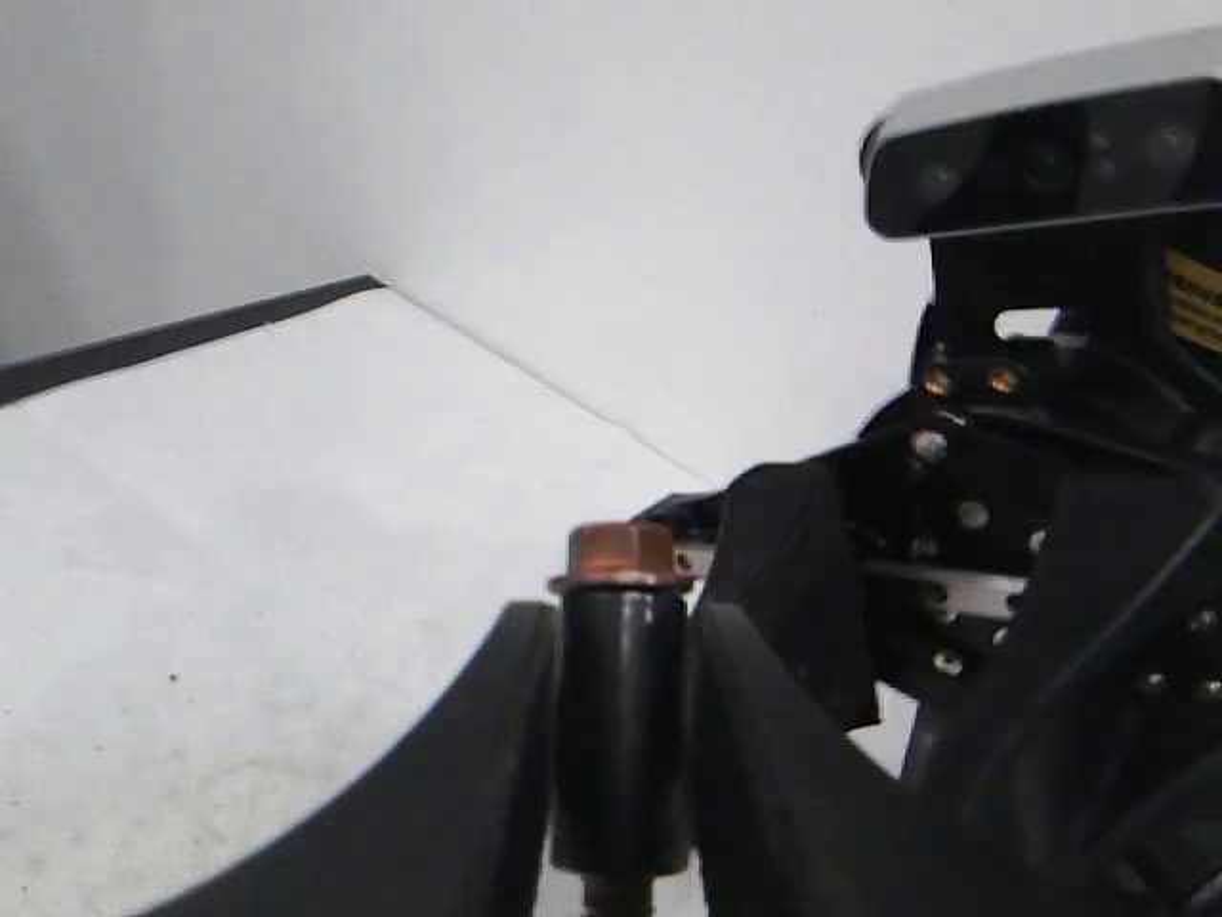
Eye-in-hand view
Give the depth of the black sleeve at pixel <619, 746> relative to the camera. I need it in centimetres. 10.9
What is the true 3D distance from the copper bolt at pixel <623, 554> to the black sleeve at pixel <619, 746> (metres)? 0.022
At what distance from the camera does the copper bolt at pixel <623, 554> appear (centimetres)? 11.5
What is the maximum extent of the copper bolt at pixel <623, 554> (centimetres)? 1.4
